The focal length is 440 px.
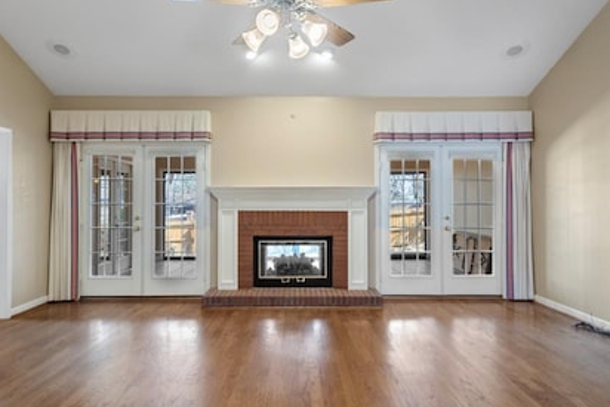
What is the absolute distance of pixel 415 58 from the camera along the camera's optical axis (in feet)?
16.5

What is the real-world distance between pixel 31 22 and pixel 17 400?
143 inches

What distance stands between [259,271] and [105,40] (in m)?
3.24

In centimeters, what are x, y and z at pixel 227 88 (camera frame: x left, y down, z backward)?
(99, -146, -548)

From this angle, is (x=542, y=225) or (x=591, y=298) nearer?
(x=591, y=298)

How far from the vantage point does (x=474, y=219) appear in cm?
579

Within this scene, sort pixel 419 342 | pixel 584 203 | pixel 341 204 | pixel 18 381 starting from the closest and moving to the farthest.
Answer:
pixel 18 381 → pixel 419 342 → pixel 584 203 → pixel 341 204

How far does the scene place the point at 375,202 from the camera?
5.70m

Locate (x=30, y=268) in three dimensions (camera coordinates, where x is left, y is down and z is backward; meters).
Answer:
(3.27, 0.77, -5.13)

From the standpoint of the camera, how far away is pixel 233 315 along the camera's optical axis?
4.84m

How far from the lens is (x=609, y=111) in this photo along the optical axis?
170 inches

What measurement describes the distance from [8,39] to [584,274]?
6646 mm

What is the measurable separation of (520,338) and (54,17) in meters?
5.48

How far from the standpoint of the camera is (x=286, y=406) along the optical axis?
2675 millimetres

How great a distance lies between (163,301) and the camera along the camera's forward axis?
5534 mm

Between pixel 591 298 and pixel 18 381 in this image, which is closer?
pixel 18 381

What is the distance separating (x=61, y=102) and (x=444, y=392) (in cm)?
548

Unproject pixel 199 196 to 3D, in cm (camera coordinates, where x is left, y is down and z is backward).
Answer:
(137, -10, -560)

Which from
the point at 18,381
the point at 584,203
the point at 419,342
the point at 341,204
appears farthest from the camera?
the point at 341,204

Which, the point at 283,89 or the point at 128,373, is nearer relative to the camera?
the point at 128,373

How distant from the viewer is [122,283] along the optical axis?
5.63 meters

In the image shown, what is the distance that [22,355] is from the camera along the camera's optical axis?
353cm

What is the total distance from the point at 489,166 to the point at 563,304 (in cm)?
185
